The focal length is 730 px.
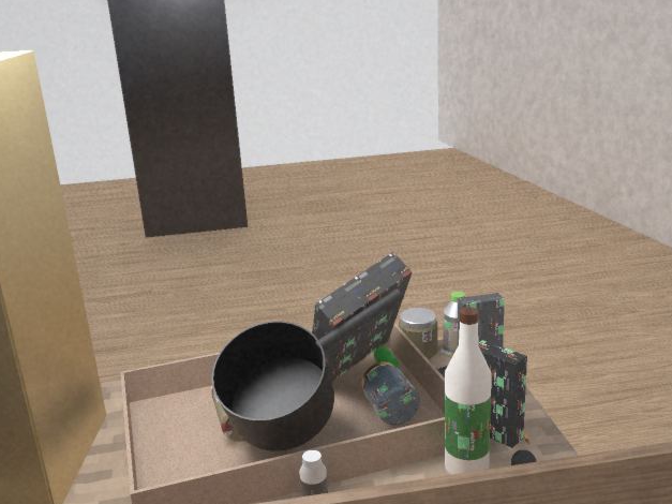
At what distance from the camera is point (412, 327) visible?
1.595 meters

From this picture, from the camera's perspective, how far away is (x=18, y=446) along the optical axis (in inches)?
45.60

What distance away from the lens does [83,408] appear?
1.357 metres

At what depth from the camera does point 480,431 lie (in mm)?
1213

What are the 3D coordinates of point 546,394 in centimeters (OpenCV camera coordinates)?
(74.8, 50.6, 260.2)

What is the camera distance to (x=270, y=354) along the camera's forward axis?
138.4cm

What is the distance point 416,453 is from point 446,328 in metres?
0.397

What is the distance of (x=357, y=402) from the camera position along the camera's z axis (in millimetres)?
1476

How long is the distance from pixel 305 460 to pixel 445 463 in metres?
0.266

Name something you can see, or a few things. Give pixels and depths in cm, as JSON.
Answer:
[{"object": "bottle", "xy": [467, 401], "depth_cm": 118.9}, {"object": "box", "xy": [356, 304], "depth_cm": 129.2}, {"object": "jar", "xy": [390, 394], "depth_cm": 136.1}]

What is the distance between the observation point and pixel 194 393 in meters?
1.542

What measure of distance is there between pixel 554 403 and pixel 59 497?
1.804 meters

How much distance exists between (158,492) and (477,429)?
52.8 cm

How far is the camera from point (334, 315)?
127.6 centimetres

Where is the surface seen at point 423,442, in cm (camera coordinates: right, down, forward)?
(15.5, 33.5, 128.6)
